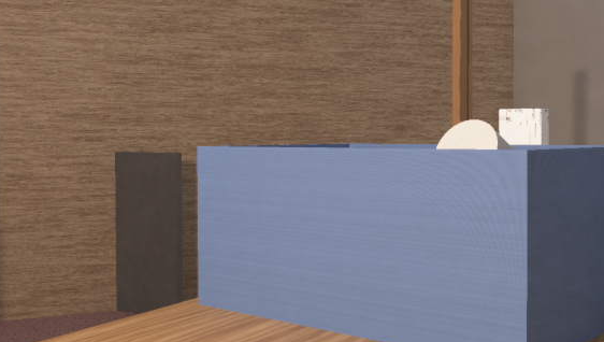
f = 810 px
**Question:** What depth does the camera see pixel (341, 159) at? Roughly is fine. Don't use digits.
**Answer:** Seventy-four centimetres.

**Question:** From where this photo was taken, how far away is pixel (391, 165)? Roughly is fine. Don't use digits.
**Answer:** Seventy centimetres.

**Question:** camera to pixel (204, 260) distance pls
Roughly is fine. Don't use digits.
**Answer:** Eighty-six centimetres.

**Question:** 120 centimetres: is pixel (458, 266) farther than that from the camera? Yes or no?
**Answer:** No.

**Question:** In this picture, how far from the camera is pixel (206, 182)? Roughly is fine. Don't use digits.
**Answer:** Eighty-six centimetres.

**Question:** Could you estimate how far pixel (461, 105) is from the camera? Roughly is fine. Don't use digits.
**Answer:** Two hundred forty-three centimetres.

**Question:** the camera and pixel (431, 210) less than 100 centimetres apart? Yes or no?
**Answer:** Yes.

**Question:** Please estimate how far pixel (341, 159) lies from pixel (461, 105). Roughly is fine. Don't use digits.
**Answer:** One hundred seventy-six centimetres.

